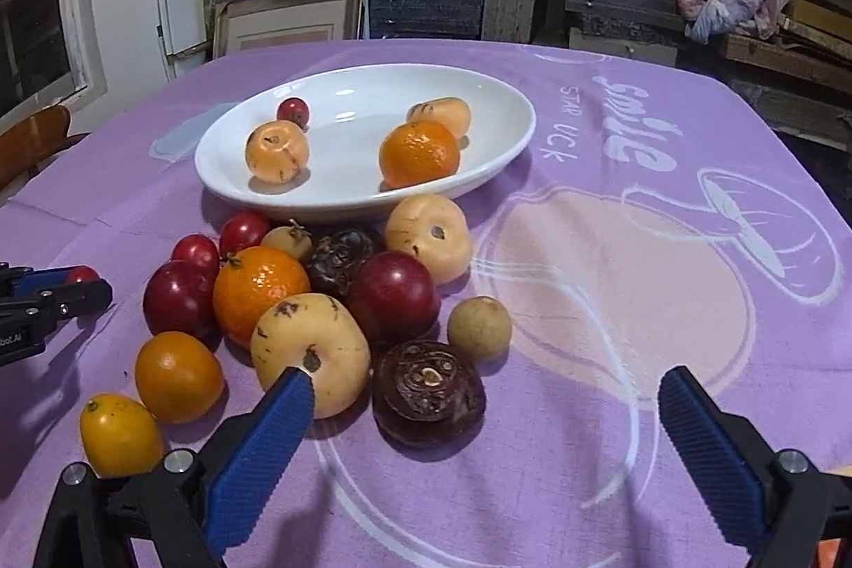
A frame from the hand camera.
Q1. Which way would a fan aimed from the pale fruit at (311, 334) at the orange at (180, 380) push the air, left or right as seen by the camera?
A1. left

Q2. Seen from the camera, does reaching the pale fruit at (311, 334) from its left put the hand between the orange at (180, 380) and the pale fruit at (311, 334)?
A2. yes

